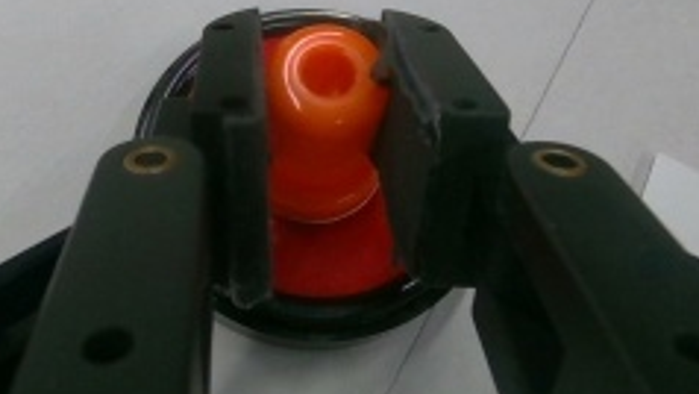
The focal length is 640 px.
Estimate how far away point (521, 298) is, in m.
0.071
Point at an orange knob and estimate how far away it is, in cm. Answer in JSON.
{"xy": [324, 95], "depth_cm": 10.1}
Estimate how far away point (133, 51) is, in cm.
14.4
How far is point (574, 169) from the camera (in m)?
0.072
